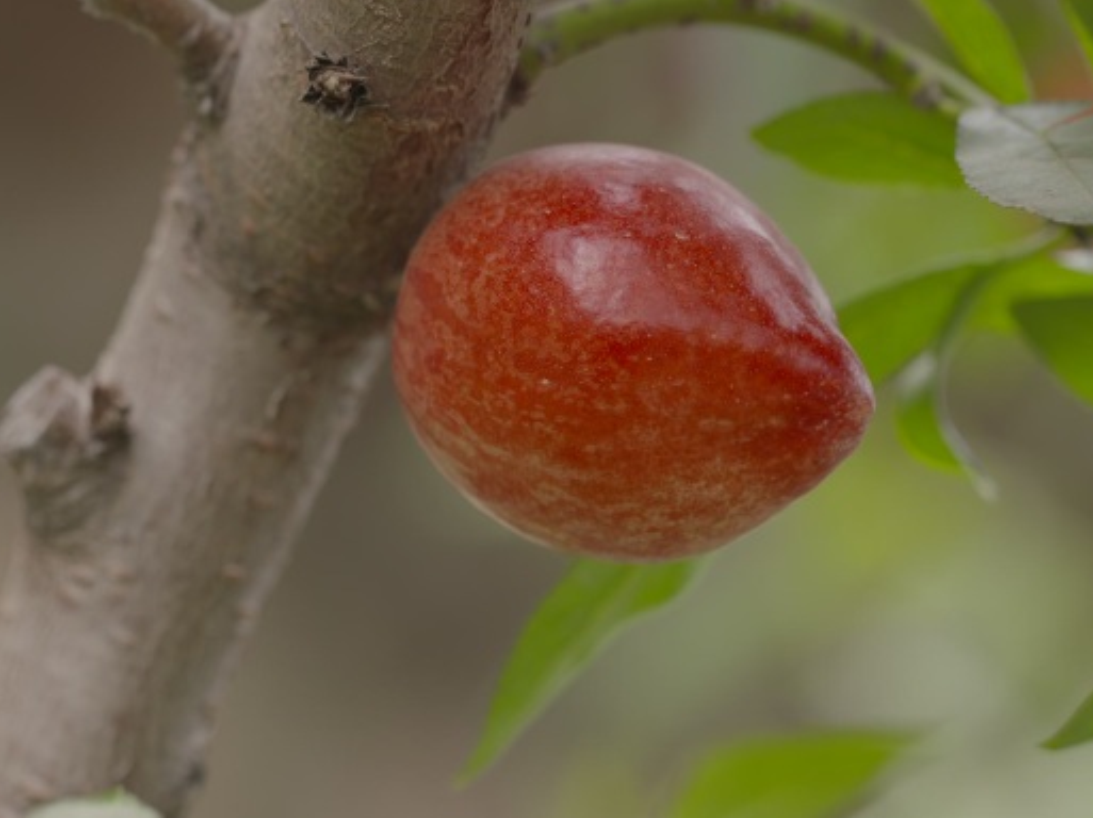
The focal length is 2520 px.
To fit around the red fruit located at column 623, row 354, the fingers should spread 0.057 meters.
